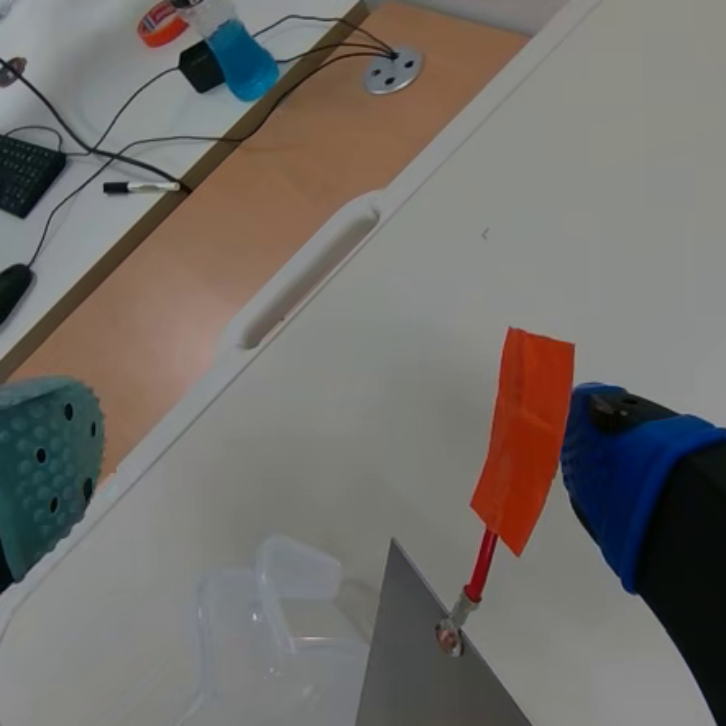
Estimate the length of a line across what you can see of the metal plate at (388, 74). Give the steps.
Actual span ~ 7.5 cm
Edges: (365, 83), (423, 57)
Span in the image = sqrt((423 - 365)**2 + (83 - 57)**2) = 64 px
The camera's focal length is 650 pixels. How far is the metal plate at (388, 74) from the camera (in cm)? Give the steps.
Distance from the camera = focal length * actual span / span in the image = 650 * 7.5 / 64 = 76.2 cm
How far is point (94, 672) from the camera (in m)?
0.290
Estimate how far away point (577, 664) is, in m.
0.221
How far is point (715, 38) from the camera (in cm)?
31.6
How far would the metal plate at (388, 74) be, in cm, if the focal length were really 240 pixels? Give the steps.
Distance from the camera = focal length * actual span / span in the image = 240 * 7.5 / 64 = 28.1 cm
